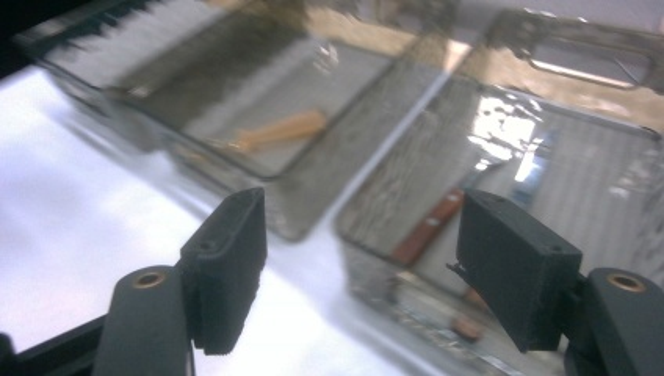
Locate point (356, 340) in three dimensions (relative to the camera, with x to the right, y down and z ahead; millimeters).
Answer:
(15, 92, 205)

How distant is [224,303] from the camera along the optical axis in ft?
0.222

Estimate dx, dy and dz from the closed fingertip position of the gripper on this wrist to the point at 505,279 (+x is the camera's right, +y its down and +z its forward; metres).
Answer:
(0.032, 0.015, -0.033)

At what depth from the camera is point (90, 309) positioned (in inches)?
9.19

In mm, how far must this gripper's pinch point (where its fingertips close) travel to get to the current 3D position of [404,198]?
160

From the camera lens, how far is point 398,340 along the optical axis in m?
0.203

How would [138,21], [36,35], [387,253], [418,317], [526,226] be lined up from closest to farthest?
[526,226] < [418,317] < [387,253] < [36,35] < [138,21]

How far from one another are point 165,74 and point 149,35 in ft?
0.171

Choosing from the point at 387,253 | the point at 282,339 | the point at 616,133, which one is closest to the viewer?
the point at 282,339

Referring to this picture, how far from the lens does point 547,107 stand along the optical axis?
1.037ft

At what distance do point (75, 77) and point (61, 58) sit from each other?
2.92 inches

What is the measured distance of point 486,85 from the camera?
338 mm

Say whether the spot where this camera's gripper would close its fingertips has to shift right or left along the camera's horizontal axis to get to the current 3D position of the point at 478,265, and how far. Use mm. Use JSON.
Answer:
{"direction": "right", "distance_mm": 30}

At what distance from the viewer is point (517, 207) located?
0.288 feet

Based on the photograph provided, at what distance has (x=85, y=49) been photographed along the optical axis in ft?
1.147

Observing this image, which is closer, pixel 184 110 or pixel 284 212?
pixel 284 212

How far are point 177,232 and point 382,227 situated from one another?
0.159 m

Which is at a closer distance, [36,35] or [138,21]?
[36,35]

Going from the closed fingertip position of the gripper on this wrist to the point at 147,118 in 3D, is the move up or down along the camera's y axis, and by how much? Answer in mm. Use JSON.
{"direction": "up", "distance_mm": 57}

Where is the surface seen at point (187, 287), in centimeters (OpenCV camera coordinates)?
(-2.8, 2.0, 6.7)

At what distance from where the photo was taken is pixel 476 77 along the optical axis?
0.984 feet

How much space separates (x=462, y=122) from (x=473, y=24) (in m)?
0.102

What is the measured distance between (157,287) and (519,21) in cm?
33.6

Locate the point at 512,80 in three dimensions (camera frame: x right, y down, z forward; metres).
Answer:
(0.174, -0.103, 0.325)

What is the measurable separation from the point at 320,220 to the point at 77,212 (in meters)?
0.211

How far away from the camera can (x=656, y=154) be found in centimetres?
27.2

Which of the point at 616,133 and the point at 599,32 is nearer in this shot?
the point at 599,32
